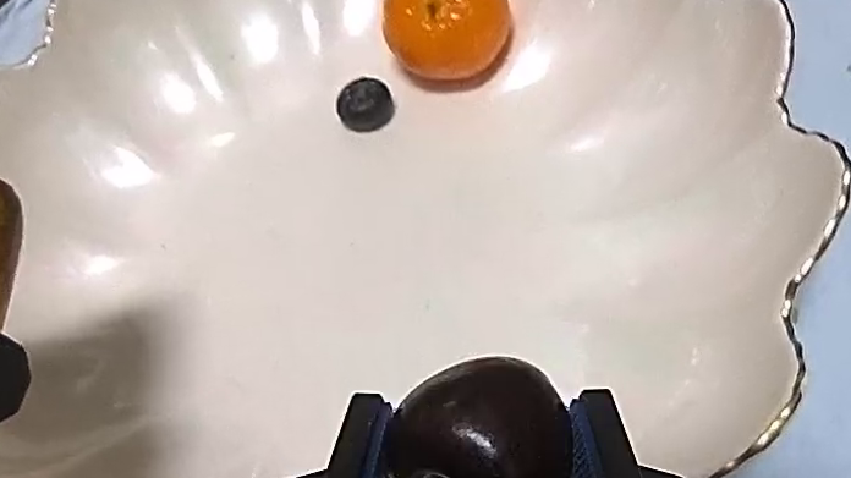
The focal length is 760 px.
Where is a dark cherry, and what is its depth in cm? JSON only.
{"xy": [483, 435], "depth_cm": 10.6}
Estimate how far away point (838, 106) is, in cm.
26.5
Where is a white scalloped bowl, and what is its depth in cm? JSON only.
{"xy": [620, 209], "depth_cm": 23.8}
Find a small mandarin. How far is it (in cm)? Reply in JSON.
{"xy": [450, 22], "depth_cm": 25.6}
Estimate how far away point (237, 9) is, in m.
0.29
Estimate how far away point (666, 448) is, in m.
0.16
